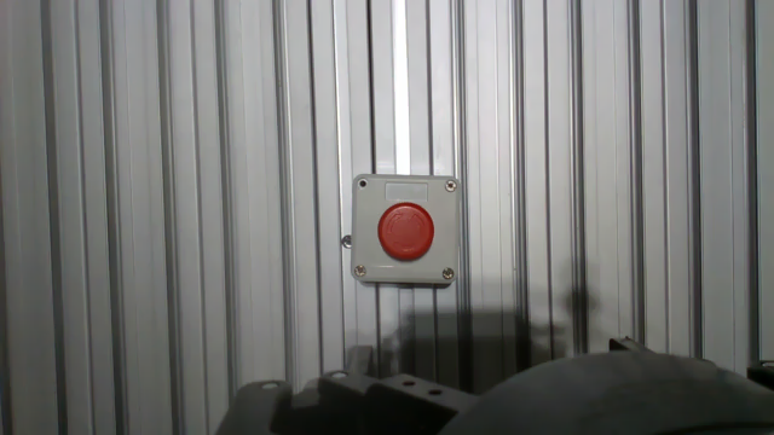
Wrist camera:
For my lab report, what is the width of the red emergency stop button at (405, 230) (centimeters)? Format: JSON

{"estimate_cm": 3.3}

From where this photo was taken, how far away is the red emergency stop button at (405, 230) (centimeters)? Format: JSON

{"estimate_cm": 33.5}

